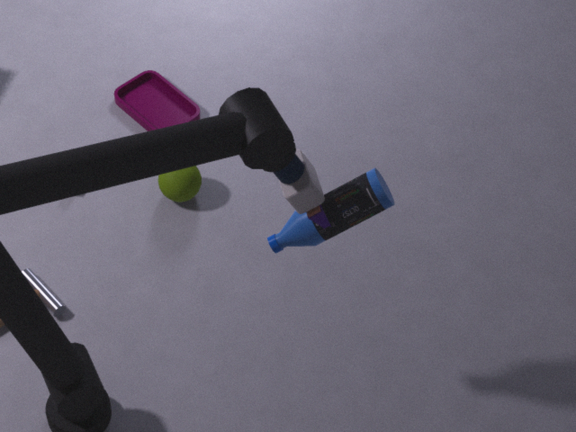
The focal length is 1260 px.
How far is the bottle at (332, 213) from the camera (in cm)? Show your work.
Real span: about 21.5 cm
Edges: (270, 246), (386, 185)
Span in the image = sqrt((386 - 270)^2 + (246 - 185)^2) = 131 px
Depth = focal length * real span / span in the image = 1260 * 21.5 / 131 = 206.8 cm
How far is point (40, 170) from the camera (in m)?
1.676
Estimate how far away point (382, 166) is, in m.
2.538
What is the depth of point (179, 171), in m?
2.415
